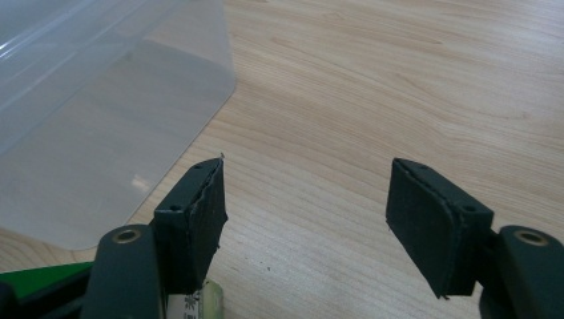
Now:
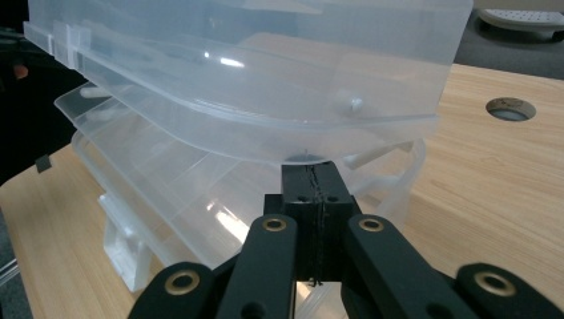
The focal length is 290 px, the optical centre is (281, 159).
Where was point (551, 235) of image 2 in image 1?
[374, 74]
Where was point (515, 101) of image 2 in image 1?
out of view
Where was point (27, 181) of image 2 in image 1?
out of view
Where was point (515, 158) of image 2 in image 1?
[354, 12]
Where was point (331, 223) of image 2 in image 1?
on the gripper
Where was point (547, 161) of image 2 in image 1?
[380, 13]
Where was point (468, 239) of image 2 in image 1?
[301, 88]
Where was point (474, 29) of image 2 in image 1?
out of view
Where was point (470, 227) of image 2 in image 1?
[304, 77]
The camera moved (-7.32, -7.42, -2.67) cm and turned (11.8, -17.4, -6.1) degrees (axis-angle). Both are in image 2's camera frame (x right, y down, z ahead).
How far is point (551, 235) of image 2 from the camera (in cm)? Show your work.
Match in image 1: (374, 74)
Lens distortion: small
Without the rotation = (374, 74) rotated by (-11.8, 17.4, 6.1) degrees = (486, 144)
Shift in y = 144 − 235 = -91 px
Pixels from centre = 144 − 159 = -15 px
Depth = (focal length × move down − pixels from centre × move ahead) / shift = (290 × (-7.42) − (-15) × (-2.67)) / (-91) = (-2151.8 − 40.05) / (-91) = -2191.85 / (-91) = 24.1 cm
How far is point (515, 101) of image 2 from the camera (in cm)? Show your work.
Match in image 1: out of view, so can't triangulate
Depth by eye ≈ 36.0 cm
